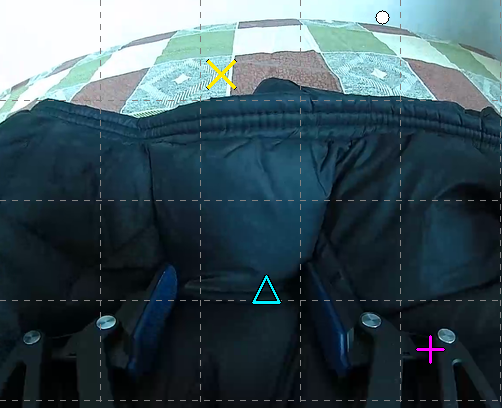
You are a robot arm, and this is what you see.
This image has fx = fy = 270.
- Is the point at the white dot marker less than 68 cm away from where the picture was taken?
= Yes.
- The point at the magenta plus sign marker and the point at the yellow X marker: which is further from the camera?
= point at the yellow X marker
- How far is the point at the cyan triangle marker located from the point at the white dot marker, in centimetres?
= 50.4
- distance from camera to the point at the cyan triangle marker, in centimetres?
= 10.3
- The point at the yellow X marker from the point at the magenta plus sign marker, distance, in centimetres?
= 25.4
